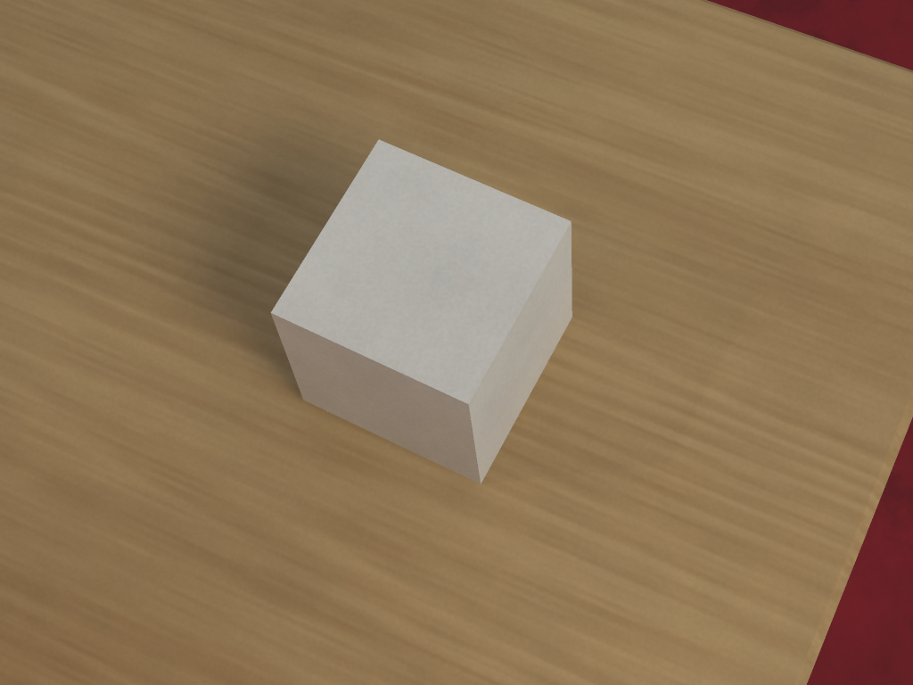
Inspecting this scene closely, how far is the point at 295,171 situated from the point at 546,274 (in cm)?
8.0

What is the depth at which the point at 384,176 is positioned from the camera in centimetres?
32.1

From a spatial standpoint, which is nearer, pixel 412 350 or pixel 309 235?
pixel 412 350

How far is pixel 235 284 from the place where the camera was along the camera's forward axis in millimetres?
359

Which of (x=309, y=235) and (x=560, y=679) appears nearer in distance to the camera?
(x=560, y=679)

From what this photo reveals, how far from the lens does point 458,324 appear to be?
0.307m

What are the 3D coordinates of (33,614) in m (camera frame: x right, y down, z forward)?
(-0.082, 0.053, 0.332)

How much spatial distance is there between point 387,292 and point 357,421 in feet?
0.132

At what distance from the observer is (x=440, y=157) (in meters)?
0.369

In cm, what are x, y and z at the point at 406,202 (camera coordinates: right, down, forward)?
(-0.9, -2.6, 31.8)

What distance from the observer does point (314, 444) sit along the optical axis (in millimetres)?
343

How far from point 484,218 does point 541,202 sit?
0.161 feet

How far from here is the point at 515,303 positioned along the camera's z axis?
0.308m

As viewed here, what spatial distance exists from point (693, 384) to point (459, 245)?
0.061 metres

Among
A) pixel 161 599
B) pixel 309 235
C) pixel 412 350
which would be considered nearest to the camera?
pixel 412 350

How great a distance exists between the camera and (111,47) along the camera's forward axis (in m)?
0.387

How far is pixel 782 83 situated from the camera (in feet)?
1.217
